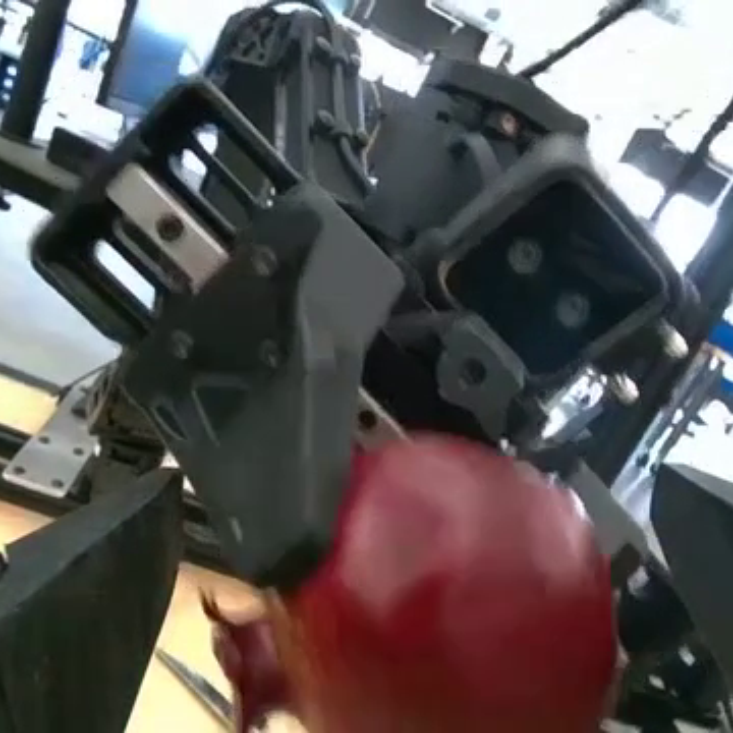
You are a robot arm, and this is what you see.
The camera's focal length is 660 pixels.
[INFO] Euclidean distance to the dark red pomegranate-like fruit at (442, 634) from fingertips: 3.9 cm
